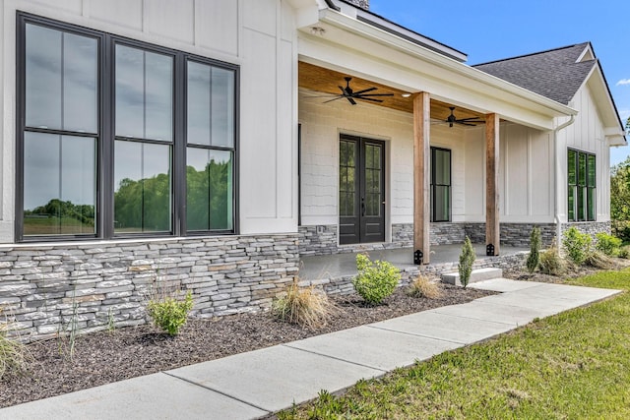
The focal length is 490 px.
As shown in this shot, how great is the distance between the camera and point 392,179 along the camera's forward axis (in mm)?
11344

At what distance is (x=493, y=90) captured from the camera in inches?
391

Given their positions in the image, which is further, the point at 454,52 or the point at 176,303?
the point at 454,52

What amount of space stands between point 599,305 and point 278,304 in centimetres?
451

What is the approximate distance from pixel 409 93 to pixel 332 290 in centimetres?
409

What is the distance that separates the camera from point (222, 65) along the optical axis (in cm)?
559

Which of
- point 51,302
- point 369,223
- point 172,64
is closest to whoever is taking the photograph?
point 51,302

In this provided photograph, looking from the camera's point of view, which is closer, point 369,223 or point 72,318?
point 72,318

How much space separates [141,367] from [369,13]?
8.48 m

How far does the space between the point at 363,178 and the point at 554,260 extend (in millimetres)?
4303

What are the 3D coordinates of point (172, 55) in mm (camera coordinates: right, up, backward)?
(-1505, 1635, -5203)

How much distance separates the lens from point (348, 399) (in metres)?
3.34

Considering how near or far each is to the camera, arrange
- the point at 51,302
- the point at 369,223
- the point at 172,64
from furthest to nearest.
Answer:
the point at 369,223
the point at 172,64
the point at 51,302

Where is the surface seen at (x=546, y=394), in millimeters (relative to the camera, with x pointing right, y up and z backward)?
(1672, -1335, -3547)

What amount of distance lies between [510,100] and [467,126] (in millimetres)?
2915

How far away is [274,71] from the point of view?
20.1ft

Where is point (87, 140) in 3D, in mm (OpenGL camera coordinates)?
(-2123, 651, -4582)

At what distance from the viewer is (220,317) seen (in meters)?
5.48

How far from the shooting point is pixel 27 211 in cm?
421

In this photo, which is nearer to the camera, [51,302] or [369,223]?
[51,302]

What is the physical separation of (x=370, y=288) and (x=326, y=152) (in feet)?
13.7

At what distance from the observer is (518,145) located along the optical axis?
1312 cm

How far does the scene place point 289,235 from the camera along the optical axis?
6230 millimetres
